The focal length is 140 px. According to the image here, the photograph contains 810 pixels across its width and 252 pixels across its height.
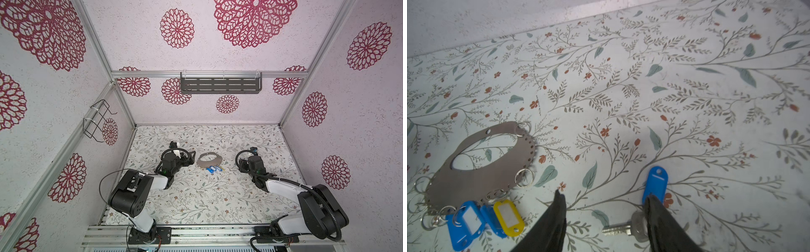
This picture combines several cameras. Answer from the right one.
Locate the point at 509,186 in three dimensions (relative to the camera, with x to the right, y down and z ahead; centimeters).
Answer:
(-13.1, 8.1, 19.0)

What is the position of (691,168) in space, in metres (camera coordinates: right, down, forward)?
(0.099, 0.050, 0.165)

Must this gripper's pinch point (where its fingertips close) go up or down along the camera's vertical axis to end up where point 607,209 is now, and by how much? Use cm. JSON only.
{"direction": "down", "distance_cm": 4.3}

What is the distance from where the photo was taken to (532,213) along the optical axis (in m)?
0.17

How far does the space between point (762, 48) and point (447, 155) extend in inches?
21.16

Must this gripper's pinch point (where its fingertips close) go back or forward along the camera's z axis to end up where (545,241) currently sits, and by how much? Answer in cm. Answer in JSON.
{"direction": "back", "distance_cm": 3.0}

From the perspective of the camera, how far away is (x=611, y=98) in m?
0.23

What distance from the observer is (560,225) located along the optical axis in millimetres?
84

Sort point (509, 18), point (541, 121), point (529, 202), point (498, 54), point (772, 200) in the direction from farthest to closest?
point (509, 18)
point (498, 54)
point (541, 121)
point (529, 202)
point (772, 200)

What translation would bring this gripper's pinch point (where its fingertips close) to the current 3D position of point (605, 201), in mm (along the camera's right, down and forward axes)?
(-1, 36, 71)

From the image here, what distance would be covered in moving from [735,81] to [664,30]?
6.14 inches

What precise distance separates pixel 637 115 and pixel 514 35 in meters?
0.39

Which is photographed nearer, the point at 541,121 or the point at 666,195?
the point at 666,195

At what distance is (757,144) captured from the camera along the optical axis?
0.16m

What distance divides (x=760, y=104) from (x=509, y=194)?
351 mm

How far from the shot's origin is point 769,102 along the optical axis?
0.18m

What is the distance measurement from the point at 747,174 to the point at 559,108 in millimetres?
260

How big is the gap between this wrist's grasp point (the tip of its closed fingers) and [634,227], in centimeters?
8.3

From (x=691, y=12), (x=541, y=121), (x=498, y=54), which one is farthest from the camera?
(x=498, y=54)

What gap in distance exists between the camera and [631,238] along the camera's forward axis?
146mm

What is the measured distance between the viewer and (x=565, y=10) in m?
0.38

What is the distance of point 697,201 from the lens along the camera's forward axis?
0.15 m

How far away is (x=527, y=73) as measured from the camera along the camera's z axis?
0.962 feet

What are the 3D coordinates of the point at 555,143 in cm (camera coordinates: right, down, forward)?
(-7.8, 2.9, 21.1)

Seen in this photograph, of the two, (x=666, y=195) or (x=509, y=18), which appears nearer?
(x=666, y=195)

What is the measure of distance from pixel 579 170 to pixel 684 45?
26.7 cm

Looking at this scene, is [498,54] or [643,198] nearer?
[643,198]
